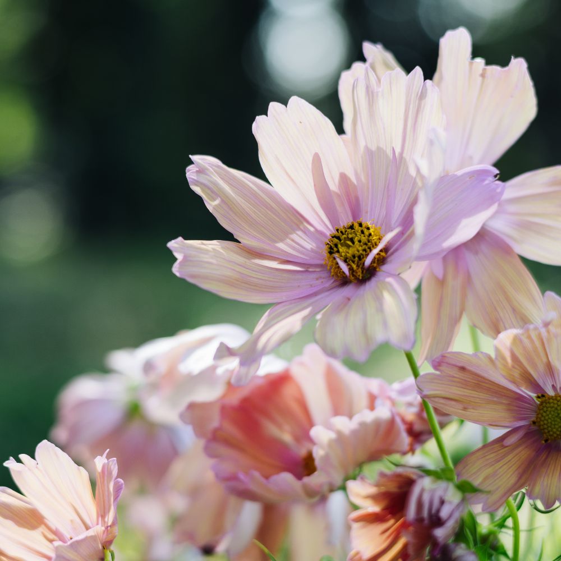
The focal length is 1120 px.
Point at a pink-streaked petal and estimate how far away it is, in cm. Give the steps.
Position in the image: (245, 272)
Edges: (168, 245), (331, 284)
Size in the image = √((331 - 168)² + (284 - 245)²) = 168 px
True size ≈ 3.5 cm
Depth = focal length × true size / size in the image = 1120 × 3.5 / 168 = 23.3 cm
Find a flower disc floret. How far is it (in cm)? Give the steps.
Position in the image: (354, 251)
Edges: (335, 277), (373, 224)
Size in the image = √((373 - 335)² + (277 - 224)²) = 65 px
True size ≈ 1.4 cm
Depth = focal length × true size / size in the image = 1120 × 1.4 / 65 = 24.1 cm
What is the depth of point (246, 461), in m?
0.247
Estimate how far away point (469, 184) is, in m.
0.215
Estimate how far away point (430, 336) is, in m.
0.235
